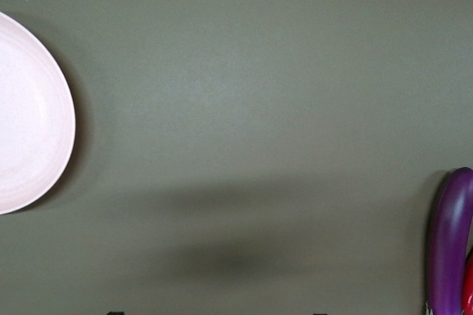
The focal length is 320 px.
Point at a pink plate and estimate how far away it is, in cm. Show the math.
Location: (25, 114)
Endpoints: (25, 29), (25, 205)
Span in the image = 205 - 29 = 176 px
Physical span ~ 16.5 cm
Distance = focal length * physical span / span in the image = 320 * 16.5 / 176 = 30.0 cm
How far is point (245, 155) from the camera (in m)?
0.35
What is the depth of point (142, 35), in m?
0.32
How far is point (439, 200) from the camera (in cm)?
36.9
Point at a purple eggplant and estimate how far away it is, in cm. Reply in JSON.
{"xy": [452, 212], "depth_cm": 35.6}
